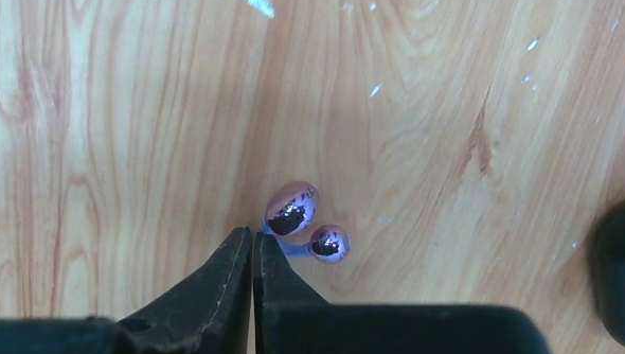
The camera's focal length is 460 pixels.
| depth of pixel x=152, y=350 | 4.1 cm |
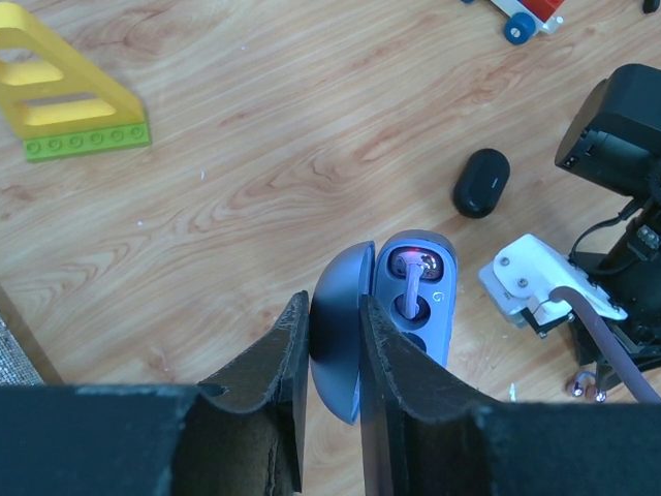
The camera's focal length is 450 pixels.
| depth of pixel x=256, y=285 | 36.8 cm |
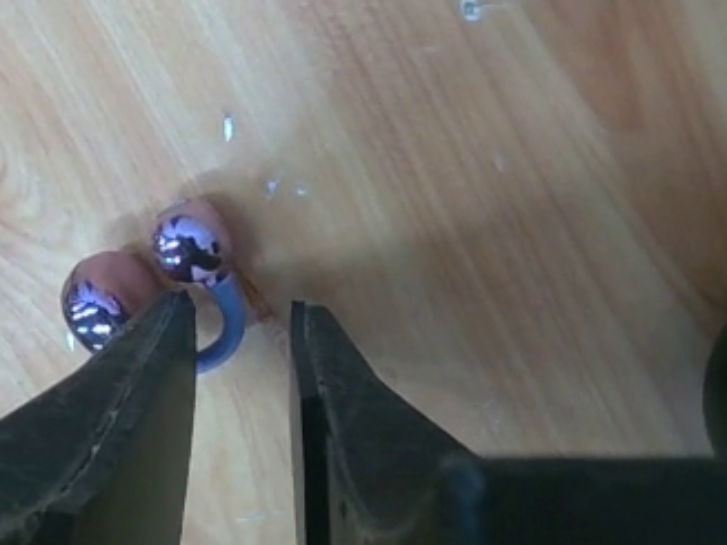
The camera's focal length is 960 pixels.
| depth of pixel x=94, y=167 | 15.0 cm |
